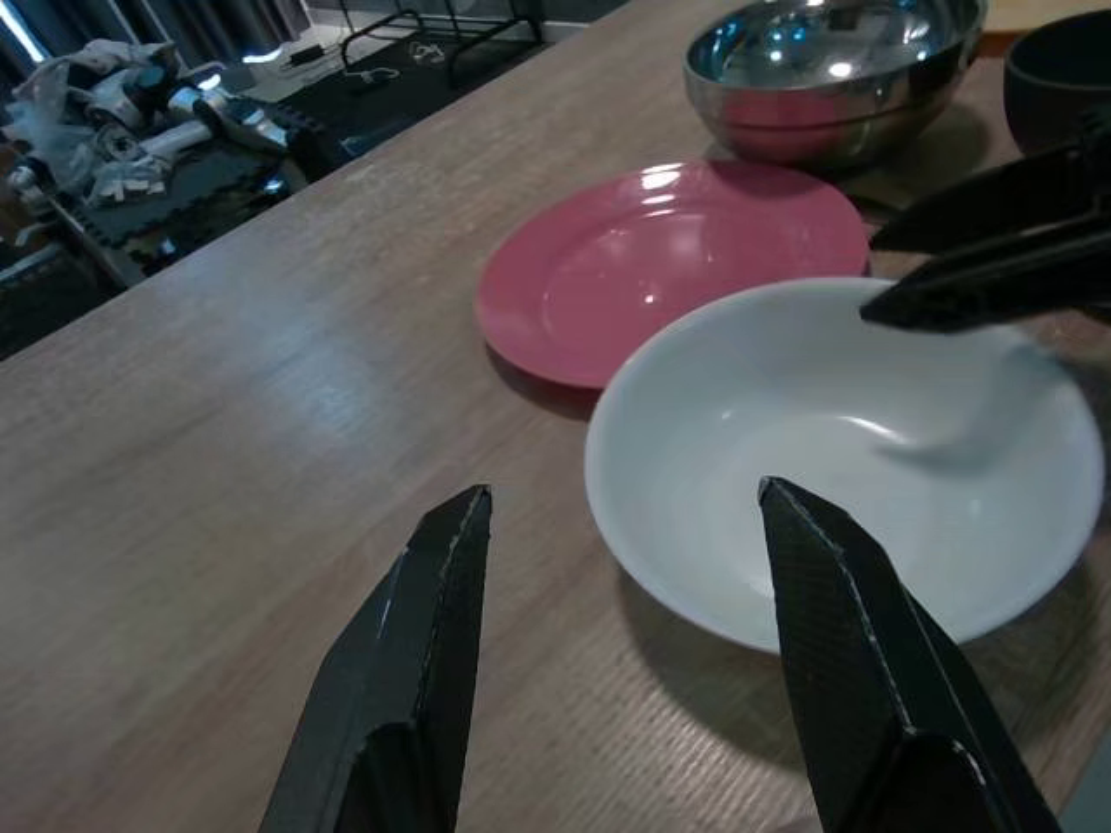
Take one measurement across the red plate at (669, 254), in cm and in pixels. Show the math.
Real span ≈ 20.5 cm
Opposite edges: (484, 335), (828, 186)
Span in the image = sqrt((828 - 484)^2 + (335 - 186)^2) = 375 px
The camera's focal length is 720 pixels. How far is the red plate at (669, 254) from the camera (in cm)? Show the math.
Distance = focal length * real span / span in the image = 720 * 20.5 / 375 = 39.4 cm
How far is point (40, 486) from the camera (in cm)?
40.5
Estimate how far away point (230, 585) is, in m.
0.314
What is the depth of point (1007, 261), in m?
0.208
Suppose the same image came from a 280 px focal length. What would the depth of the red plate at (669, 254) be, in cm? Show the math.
Distance = focal length * real span / span in the image = 280 * 20.5 / 375 = 15.3 cm
